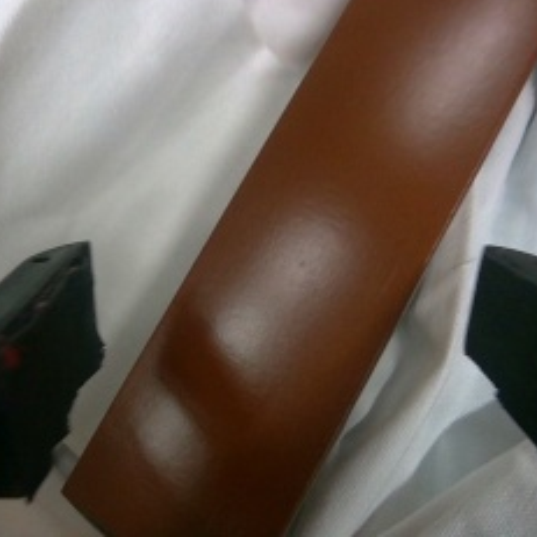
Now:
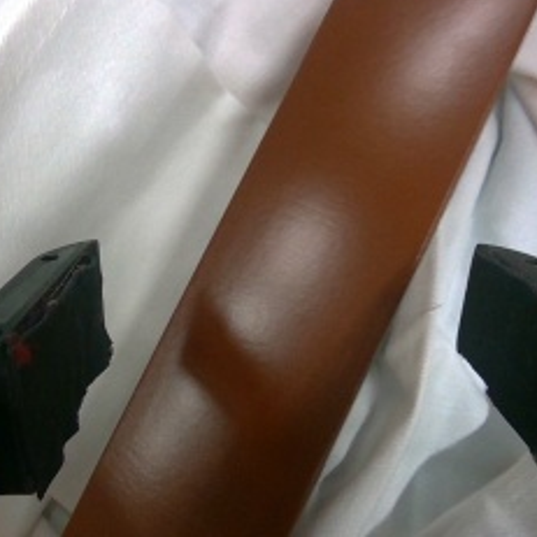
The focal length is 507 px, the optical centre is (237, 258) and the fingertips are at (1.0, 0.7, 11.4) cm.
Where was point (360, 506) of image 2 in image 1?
[381, 467]
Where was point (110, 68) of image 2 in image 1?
[155, 3]
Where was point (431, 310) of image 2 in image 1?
[465, 263]
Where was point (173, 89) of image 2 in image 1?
[213, 34]
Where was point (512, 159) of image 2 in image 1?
out of view
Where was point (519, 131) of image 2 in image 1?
out of view
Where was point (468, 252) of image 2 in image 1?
[499, 216]
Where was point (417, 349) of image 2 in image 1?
[449, 303]
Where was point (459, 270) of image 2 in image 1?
[490, 233]
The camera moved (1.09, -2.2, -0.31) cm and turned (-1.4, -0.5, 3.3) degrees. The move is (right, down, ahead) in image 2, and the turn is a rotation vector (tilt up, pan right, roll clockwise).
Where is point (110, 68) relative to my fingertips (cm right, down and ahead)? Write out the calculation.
Match in image 1: (155, 3)
Lens distortion: small
Corrected for the turn = (155, 3) rotated by (1.4, 0.5, -3.3) degrees = (143, -7)
Shift in y = -7 - 68 = -75 px
Pixels from centre = -7 - 258 = -265 px
Depth = (focal length * move down - pixels from centre * move ahead) / shift = (507 * (-2.2) - (-265) * (-0.31)) / (-75) = (-1115.4 - 82.15) / (-75) = -1197.55 / (-75) = 16.0 cm
Right of the camera = (x - centre x) * depth / focal length = (110 - 237) * 16.0 / 507 = -4.0 cm
Down from the camera = (y - centre y) * depth / focal length = (68 - 258) * 16.0 / 507 = -6.0 cm
Offset = (right, down, depth) - fingertips = (-4.0, -6.0, 16.0) - (1.0, 0.7, 11.4) = (-5.0, -6.7, 4.6) cm
Between the fingers? no
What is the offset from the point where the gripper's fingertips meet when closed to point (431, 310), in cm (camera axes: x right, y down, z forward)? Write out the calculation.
Match in image 1: (465, 263)
Lens distortion: small
Corrected for the turn = (465, 263) rotated by (1.4, 0.5, -3.3) degrees = (470, 237)
Shift in y = 237 - 310 = -73 px
Pixels from centre = 237 - 258 = -21 px
Depth = (focal length * move down - pixels from centre * move ahead) / shift = (507 * (-2.2) - (-21) * (-0.31)) / (-73) = (-1115.4 - 6.51) / (-73) = -1121.91 / (-73) = 15.4 cm
Right of the camera = (x - centre x) * depth / focal length = (431 - 237) * 15.4 / 507 = 5.9 cm
Down from the camera = (y - centre y) * depth / focal length = (310 - 258) * 15.4 / 507 = 1.6 cm
Offset = (right, down, depth) - fingertips = (5.9, 1.6, 15.4) - (1.0, 0.7, 11.4) = (4.9, 0.9, 4.0) cm
Between the fingers? no
